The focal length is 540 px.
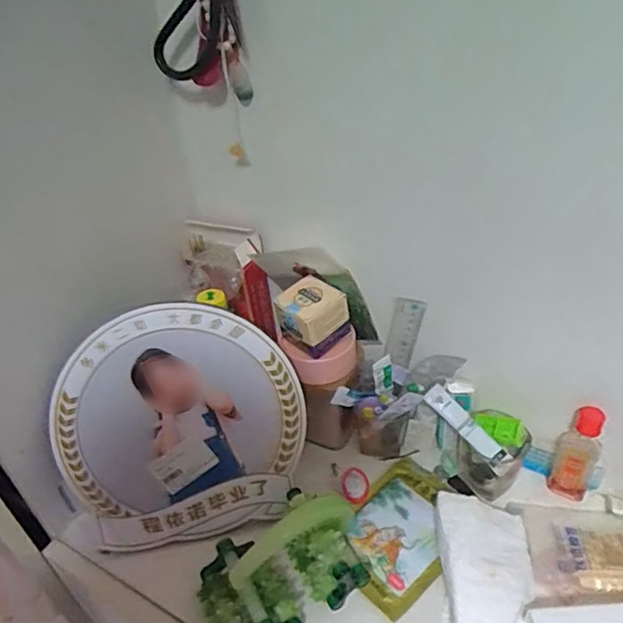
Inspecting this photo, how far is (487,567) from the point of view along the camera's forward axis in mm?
481

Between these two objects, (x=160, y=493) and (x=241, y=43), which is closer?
(x=241, y=43)

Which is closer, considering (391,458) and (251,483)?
(251,483)

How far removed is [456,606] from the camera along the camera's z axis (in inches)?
17.98

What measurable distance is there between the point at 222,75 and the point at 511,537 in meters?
0.519

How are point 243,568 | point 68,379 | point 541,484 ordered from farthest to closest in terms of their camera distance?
point 541,484 → point 68,379 → point 243,568

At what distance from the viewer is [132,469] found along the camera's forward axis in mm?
531

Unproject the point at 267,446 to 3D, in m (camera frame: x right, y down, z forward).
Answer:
(-0.044, 0.136, 0.541)

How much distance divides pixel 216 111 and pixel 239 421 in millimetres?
313

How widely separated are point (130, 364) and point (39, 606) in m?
0.841

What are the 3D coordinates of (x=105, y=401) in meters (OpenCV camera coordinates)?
(-0.197, 0.086, 0.514)

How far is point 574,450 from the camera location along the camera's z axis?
0.537 meters

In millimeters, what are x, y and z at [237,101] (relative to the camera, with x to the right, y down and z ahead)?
(-73, -207, 531)

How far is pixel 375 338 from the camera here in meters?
0.604

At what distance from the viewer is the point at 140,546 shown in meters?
0.547

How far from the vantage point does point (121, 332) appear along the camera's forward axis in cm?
50.4

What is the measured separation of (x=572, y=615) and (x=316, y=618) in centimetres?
21.8

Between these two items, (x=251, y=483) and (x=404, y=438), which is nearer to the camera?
(x=251, y=483)

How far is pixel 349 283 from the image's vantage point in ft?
1.877

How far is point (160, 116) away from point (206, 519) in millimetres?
413

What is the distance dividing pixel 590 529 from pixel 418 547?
169 millimetres

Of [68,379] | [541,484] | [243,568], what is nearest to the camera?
[243,568]

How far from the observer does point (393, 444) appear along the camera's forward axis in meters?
0.617
